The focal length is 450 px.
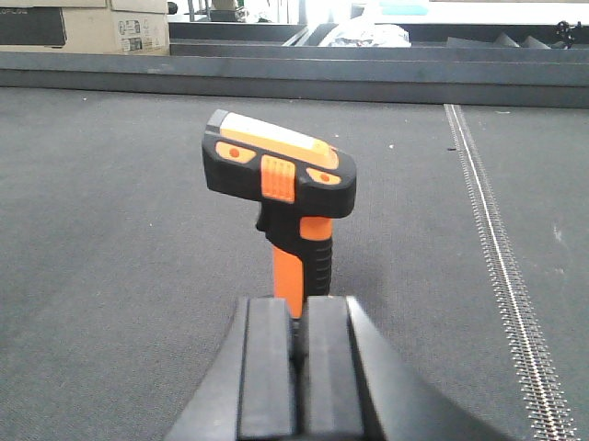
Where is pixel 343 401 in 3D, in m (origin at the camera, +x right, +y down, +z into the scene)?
(0.009, 0.036, 0.085)

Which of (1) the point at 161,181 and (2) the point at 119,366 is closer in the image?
(2) the point at 119,366

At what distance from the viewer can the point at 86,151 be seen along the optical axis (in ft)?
2.40

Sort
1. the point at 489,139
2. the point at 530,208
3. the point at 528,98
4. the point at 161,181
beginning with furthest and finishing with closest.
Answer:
1. the point at 528,98
2. the point at 489,139
3. the point at 161,181
4. the point at 530,208

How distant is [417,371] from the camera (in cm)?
35.0

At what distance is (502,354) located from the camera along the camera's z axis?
14.26 inches

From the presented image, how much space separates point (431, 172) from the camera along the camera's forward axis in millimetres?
636

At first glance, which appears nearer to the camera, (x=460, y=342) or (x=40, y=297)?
(x=460, y=342)

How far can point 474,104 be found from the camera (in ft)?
2.84

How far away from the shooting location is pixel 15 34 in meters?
1.01

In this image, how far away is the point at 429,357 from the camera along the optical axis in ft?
1.19

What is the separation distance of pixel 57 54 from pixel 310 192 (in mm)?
932

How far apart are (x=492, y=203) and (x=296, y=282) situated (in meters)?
0.33

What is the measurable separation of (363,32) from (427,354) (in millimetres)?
1441

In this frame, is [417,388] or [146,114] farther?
[146,114]

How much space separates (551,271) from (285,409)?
444 mm

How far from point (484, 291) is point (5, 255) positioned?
1.619ft

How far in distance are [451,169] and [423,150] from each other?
7.0 cm

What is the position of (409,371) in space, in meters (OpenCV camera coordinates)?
(0.022, 0.031, 0.086)

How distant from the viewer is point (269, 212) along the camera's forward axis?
1.039ft

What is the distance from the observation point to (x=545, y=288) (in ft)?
1.40

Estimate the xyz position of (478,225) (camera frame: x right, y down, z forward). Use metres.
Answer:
(0.207, 0.022, 0.519)

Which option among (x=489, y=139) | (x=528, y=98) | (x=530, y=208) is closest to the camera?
(x=530, y=208)
